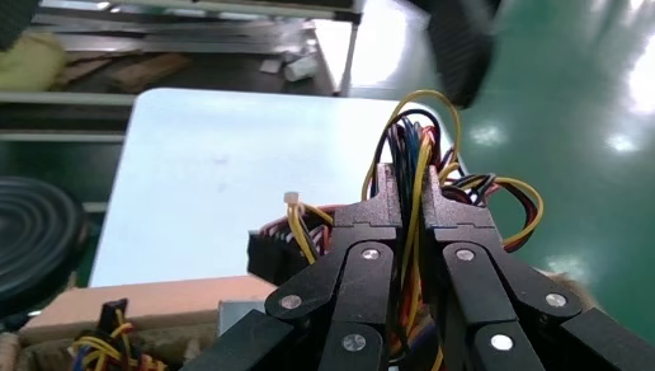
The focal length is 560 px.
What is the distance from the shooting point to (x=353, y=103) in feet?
3.586

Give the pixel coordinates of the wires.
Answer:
(404, 140)

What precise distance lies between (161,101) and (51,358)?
0.735 m

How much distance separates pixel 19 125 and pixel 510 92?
1.943 meters

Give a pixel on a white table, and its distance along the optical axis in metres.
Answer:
(222, 174), 0.884 metres

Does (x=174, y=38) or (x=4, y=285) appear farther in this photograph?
(x=174, y=38)

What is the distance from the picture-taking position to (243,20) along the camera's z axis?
76.31 inches

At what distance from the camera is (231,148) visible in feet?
3.067

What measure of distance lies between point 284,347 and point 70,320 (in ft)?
0.955

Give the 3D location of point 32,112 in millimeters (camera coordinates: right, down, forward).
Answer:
(-742, -185, 1450)

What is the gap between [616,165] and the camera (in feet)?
7.038

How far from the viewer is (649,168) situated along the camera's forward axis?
216.5 cm

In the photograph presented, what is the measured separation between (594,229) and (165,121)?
4.934 feet

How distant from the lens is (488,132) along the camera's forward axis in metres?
2.204

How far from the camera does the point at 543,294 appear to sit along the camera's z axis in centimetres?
10.1

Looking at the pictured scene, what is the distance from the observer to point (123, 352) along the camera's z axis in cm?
32.9

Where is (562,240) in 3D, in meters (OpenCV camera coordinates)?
(0.781, 0.183, 1.779)

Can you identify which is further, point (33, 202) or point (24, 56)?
point (24, 56)

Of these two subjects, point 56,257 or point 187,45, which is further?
point 187,45
